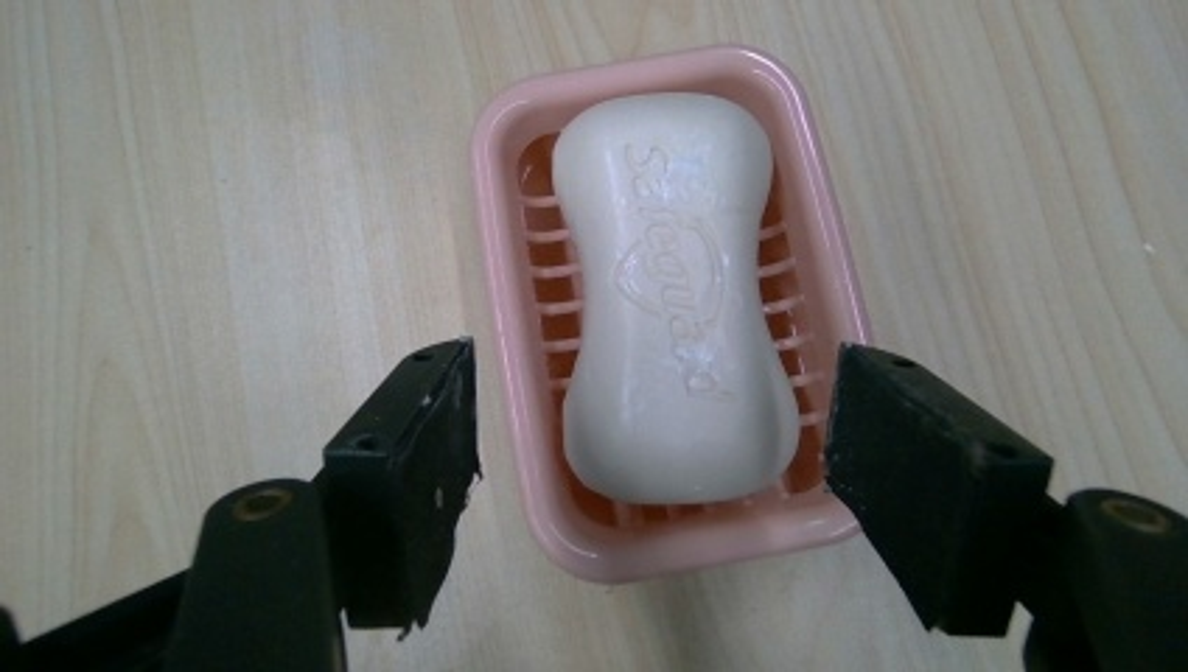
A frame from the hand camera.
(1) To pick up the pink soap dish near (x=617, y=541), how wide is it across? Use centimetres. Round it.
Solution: Around 8 centimetres
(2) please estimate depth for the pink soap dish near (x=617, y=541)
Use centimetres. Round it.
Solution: Around 13 centimetres
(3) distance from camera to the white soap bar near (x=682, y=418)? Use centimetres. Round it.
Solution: Around 12 centimetres
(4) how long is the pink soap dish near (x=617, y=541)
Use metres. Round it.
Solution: Around 0.12 metres
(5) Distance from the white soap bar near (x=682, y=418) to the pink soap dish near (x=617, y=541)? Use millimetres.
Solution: Around 34 millimetres
